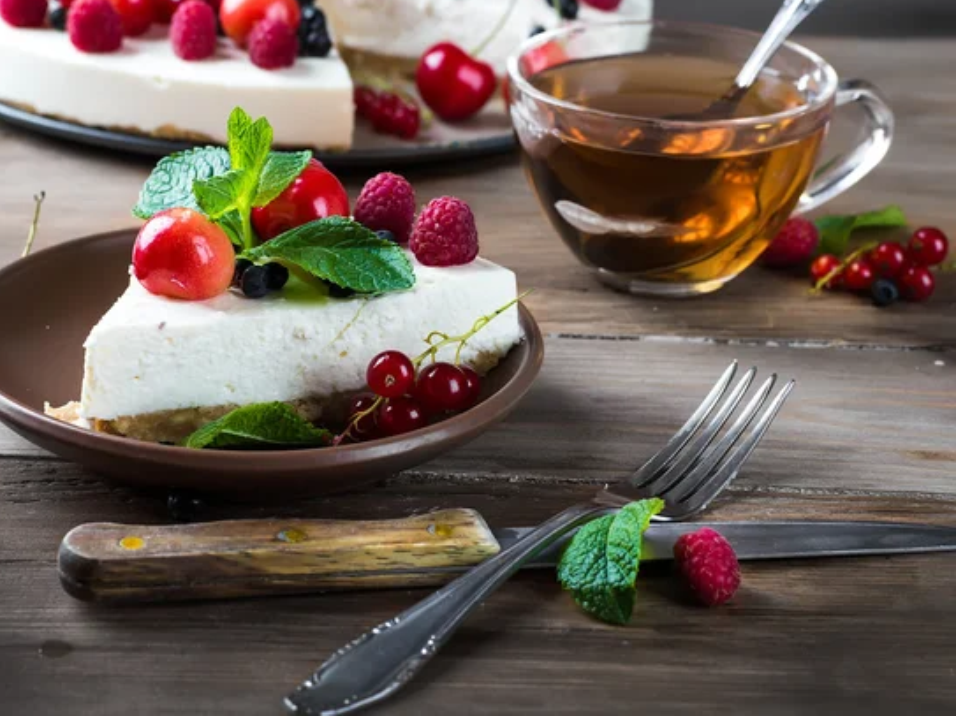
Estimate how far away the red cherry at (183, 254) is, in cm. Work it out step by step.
Edges: (131, 255), (235, 255)
Actual size: about 2.6 cm
Apparent size = 235 - 131 = 104 px
Focal length: about 3220 px
Distance from the camera = focal length * actual size / apparent size = 3220 * 2.6 / 104 = 80.5 cm
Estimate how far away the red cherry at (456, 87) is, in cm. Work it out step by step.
Edges: (419, 59), (489, 101)
Actual size: about 2.8 cm
Apparent size = sqrt((489 - 419)^2 + (101 - 59)^2) = 82 px
Distance from the camera = focal length * actual size / apparent size = 3220 * 2.8 / 82 = 110.0 cm
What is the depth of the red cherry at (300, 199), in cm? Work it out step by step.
Edges: (251, 221), (347, 194)
Actual size: about 2.6 cm
Apparent size = sqrt((347 - 251)^2 + (221 - 194)^2) = 100 px
Distance from the camera = focal length * actual size / apparent size = 3220 * 2.6 / 100 = 83.7 cm
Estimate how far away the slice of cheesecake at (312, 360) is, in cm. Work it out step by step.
Edges: (82, 363), (522, 340)
Actual size: about 11.1 cm
Apparent size = sqrt((522 - 82)^2 + (363 - 340)^2) = 441 px
Distance from the camera = focal length * actual size / apparent size = 3220 * 11.1 / 441 = 81.0 cm
